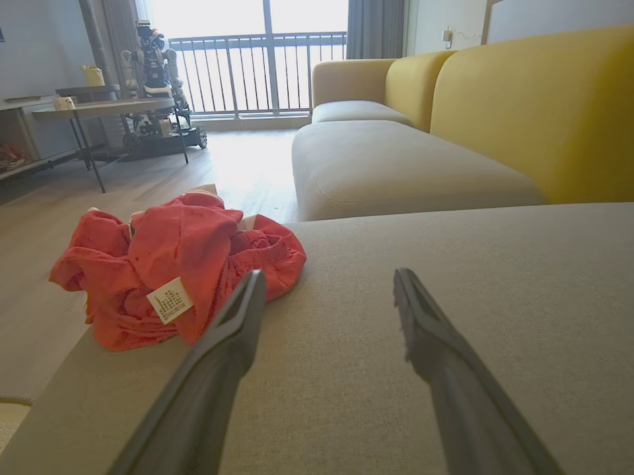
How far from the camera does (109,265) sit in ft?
0.925

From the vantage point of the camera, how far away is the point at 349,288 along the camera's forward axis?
1.108 feet

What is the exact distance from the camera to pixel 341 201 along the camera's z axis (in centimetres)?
73.6

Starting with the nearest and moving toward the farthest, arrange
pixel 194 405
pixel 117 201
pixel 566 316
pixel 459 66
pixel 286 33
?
pixel 194 405, pixel 566 316, pixel 459 66, pixel 117 201, pixel 286 33

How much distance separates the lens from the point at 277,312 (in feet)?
1.023

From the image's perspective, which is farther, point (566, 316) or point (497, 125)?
point (497, 125)

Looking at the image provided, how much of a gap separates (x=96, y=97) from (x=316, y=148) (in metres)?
2.339

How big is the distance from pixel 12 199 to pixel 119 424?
239.5cm

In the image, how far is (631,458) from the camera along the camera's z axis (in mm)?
182

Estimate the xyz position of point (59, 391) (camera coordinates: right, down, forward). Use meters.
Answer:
(-0.219, 0.131, 0.267)

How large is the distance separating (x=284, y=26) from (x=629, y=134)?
371.1 cm

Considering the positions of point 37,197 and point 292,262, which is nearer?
point 292,262

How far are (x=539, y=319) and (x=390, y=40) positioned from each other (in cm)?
377.4

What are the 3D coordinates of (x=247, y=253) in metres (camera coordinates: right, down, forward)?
(-0.066, 0.016, 0.311)

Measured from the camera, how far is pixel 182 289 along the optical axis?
260 millimetres

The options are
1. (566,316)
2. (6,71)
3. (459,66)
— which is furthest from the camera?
(6,71)

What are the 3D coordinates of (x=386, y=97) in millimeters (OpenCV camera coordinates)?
(571, -1147, 2660)

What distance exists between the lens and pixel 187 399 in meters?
0.062

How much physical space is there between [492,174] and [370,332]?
0.695 metres

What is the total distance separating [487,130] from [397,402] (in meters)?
1.127

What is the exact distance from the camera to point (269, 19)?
352.1cm

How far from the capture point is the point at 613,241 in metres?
0.390

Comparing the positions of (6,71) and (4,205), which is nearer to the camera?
(4,205)
